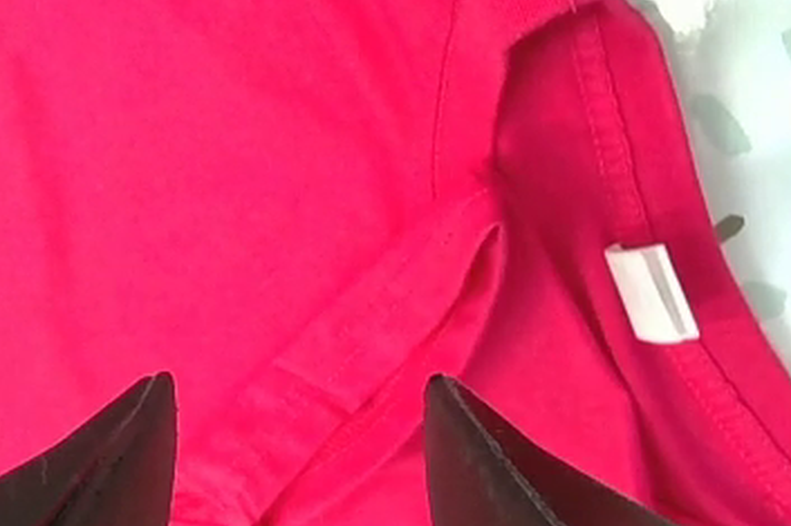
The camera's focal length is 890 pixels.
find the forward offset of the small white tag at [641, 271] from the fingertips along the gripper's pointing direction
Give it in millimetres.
about 66 mm

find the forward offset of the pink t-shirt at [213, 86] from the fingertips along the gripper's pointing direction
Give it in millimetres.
about 152 mm

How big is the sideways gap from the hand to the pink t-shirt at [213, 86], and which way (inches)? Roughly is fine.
1 in to the left

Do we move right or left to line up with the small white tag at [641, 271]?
right

